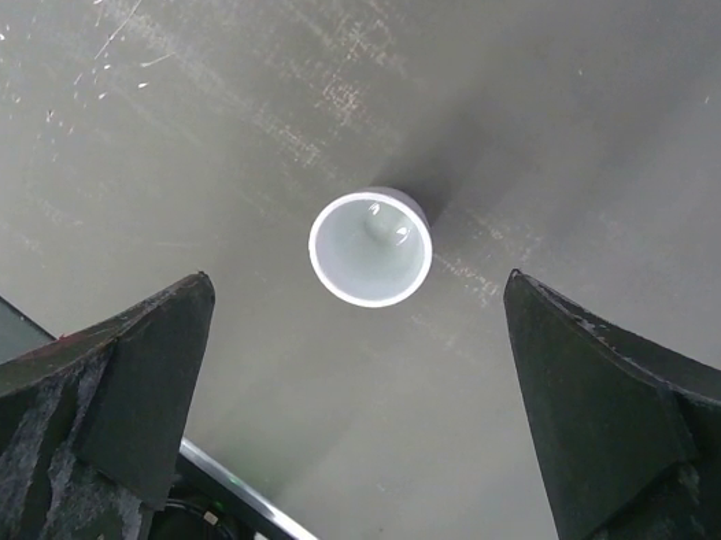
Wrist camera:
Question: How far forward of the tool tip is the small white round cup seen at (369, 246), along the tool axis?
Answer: 6.3 cm.

